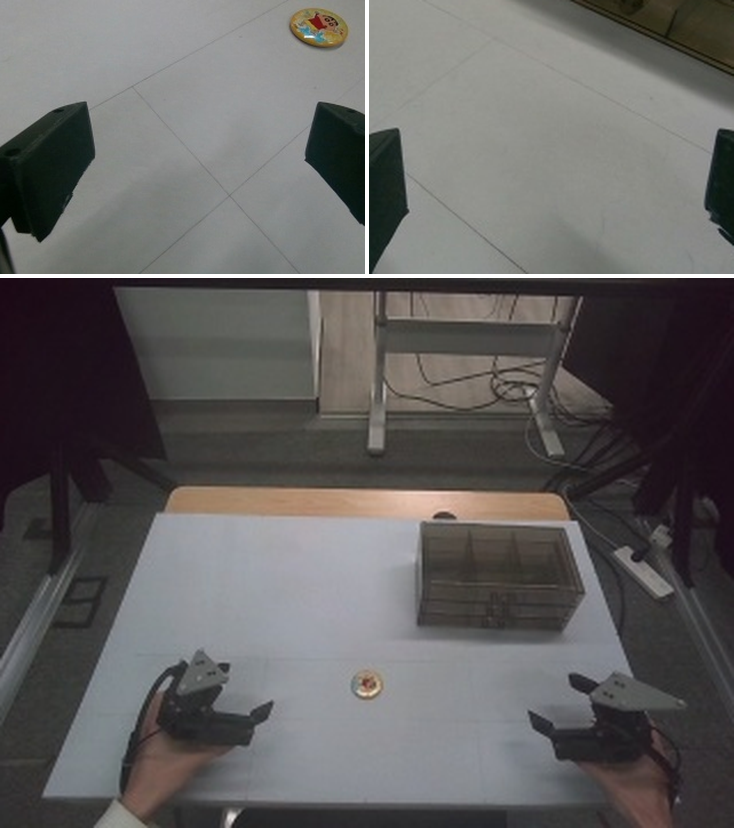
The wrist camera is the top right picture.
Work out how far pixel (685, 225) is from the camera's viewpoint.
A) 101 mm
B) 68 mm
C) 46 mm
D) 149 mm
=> D) 149 mm
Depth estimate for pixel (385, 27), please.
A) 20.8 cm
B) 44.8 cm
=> A) 20.8 cm
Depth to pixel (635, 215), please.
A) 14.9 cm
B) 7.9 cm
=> A) 14.9 cm
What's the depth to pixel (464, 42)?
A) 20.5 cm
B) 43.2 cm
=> A) 20.5 cm
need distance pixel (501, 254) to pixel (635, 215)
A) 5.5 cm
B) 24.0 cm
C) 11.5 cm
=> A) 5.5 cm
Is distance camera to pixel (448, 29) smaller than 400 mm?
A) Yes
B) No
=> A) Yes
